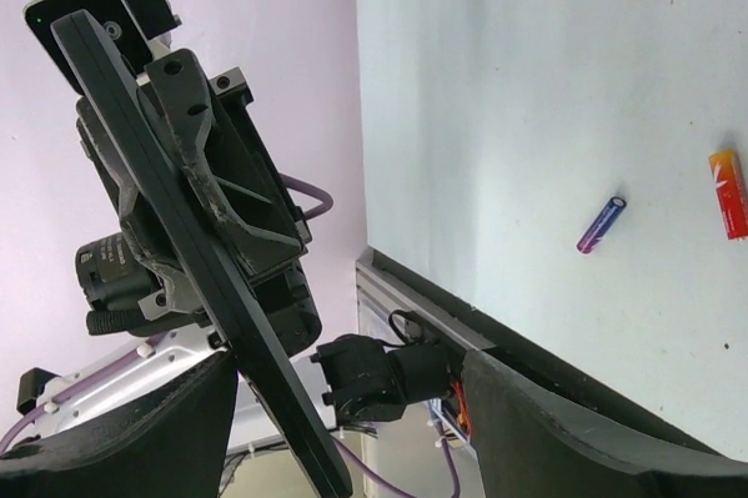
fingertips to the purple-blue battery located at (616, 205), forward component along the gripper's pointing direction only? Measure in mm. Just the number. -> 146
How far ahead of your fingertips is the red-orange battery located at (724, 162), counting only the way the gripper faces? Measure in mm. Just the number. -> 113
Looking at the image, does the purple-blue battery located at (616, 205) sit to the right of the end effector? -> Yep.
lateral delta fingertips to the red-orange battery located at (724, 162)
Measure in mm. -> 175 to the right
